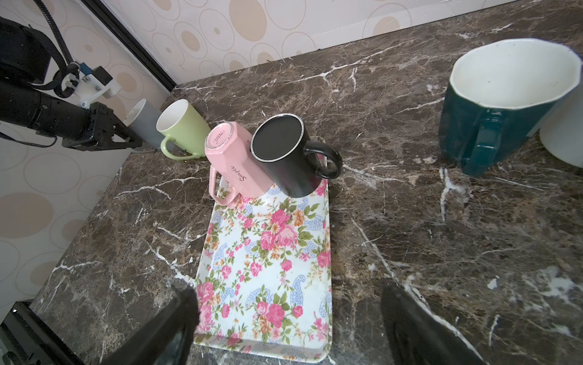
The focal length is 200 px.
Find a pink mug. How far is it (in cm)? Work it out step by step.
Location: (234, 157)
Endpoints: (213, 128), (246, 196)
Apparent size = √((246 - 213)² + (196 - 128)²) = 76 px
Actual size ≈ 11.7 cm
Distance = focal length · actual size / apparent size = 200 · 11.7 / 76 = 30.8 cm
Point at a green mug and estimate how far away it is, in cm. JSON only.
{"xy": [181, 124], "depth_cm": 40.2}
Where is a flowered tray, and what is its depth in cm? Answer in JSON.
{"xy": [268, 253], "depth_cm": 30.4}
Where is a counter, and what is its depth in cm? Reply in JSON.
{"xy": [409, 221], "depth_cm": 25.6}
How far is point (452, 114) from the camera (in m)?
0.207
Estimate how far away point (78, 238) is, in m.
0.535
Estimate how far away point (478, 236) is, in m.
0.224
